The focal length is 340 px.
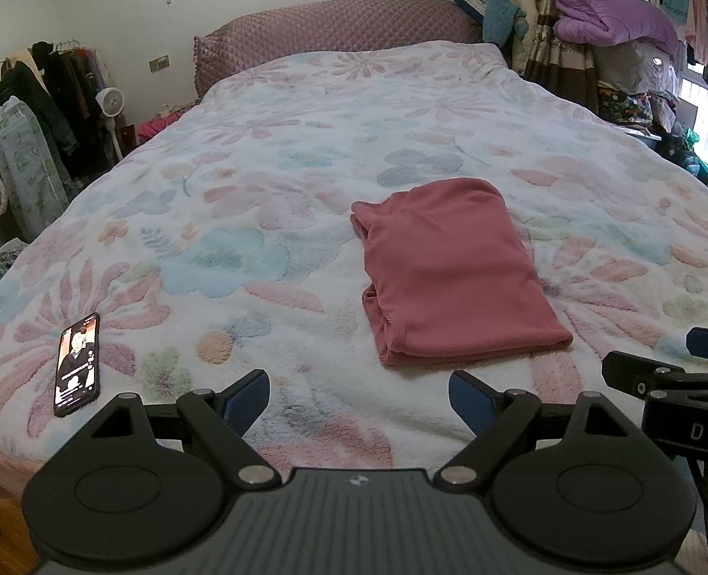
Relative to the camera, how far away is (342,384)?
265 mm

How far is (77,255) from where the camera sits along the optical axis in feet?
1.611

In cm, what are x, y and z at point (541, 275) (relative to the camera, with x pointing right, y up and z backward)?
(21.4, 1.4, -35.0)

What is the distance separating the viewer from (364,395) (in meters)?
0.257

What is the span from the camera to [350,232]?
44.6 centimetres

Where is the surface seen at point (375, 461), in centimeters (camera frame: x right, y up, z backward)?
(1.5, -12.1, -21.7)

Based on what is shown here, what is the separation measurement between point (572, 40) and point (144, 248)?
2123mm

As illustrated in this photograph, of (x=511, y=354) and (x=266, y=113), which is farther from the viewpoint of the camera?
(x=266, y=113)

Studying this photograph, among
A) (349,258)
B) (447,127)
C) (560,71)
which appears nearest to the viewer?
(349,258)

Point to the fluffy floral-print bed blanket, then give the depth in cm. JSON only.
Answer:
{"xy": [274, 179], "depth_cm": 59.2}

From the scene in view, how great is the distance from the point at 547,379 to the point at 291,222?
38.1 centimetres

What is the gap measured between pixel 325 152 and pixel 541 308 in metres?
0.572

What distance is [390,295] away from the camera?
313 mm

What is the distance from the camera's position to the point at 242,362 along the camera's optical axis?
0.892 ft

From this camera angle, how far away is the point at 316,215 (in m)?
0.492

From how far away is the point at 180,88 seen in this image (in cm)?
199.6

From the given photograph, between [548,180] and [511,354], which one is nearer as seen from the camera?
[511,354]

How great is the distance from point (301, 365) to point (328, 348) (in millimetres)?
29
